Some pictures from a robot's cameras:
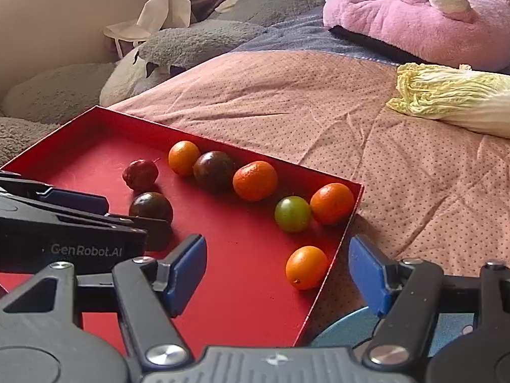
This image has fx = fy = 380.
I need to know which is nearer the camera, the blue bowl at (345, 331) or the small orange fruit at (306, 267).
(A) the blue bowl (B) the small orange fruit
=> (A)
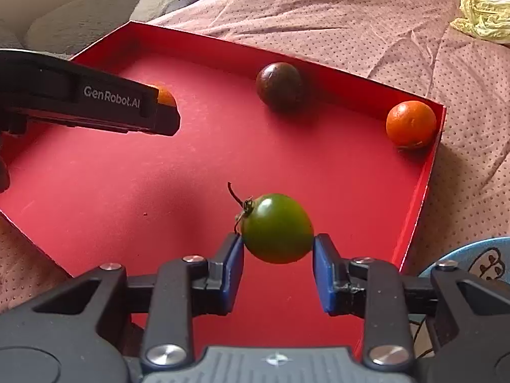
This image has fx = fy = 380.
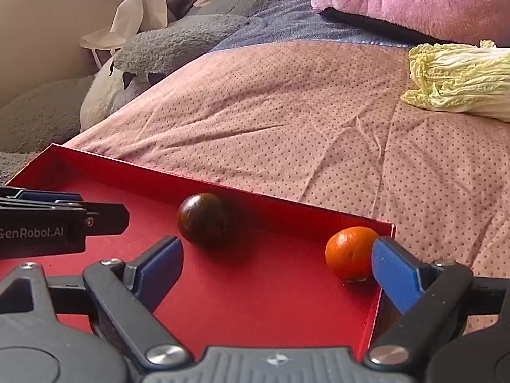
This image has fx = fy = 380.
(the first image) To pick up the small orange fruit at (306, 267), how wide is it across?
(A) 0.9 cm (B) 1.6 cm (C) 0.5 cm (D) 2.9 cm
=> (D)
